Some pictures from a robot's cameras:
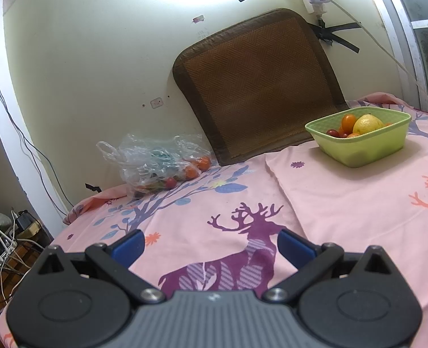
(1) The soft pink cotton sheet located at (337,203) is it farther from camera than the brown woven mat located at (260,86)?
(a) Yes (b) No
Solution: b
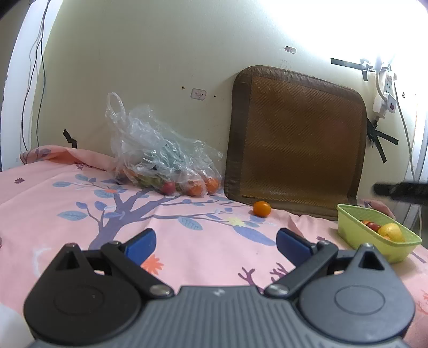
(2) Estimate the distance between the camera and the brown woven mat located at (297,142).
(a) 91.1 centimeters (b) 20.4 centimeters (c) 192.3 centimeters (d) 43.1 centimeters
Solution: d
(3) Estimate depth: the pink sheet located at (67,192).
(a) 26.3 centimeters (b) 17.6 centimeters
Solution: a
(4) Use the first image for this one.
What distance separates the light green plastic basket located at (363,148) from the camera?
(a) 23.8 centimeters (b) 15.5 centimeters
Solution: a
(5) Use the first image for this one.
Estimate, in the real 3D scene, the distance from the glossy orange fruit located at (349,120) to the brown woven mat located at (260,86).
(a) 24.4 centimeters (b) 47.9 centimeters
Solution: a
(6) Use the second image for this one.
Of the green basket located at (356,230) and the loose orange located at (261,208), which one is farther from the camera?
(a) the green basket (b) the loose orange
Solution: b
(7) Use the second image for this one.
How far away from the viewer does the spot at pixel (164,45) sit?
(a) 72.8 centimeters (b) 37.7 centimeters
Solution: b
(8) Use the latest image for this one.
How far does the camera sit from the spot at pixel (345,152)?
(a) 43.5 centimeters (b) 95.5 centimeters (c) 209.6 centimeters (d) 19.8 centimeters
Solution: a
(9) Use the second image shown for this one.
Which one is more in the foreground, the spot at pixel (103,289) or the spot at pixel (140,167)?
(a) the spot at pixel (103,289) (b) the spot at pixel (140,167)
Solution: a
